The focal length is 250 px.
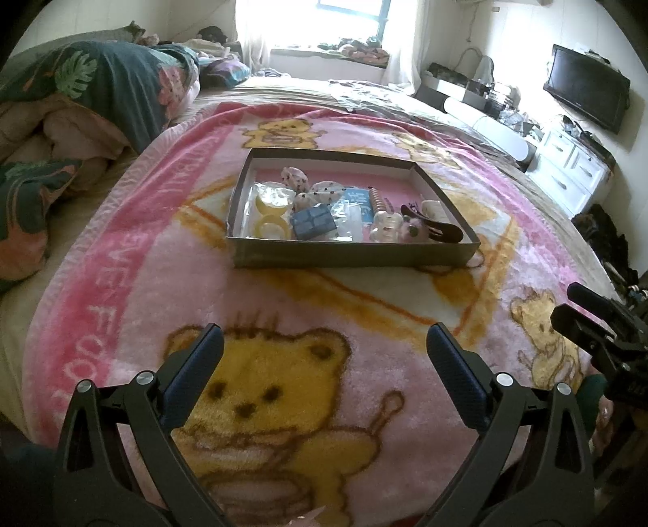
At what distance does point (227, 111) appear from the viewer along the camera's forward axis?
55.4cm

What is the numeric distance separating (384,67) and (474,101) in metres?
1.147

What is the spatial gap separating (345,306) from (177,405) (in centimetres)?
17.9

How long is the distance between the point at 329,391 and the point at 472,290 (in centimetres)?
21.4

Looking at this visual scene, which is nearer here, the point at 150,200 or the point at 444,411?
the point at 444,411

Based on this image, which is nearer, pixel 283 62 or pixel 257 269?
pixel 257 269

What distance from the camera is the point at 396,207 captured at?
36.1 cm

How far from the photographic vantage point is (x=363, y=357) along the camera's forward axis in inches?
7.45

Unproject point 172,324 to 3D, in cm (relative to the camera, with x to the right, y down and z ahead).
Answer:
(-13.4, 5.9, 18.7)

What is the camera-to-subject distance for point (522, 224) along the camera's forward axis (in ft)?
1.393

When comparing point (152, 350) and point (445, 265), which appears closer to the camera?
point (152, 350)

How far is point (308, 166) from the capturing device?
0.403m

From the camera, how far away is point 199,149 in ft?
1.407

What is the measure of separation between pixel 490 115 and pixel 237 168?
2438 millimetres

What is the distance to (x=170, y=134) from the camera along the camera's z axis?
41.7 centimetres

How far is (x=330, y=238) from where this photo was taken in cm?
27.0

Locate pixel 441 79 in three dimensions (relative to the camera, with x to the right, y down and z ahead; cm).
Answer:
(132.7, -200.9, 203.8)
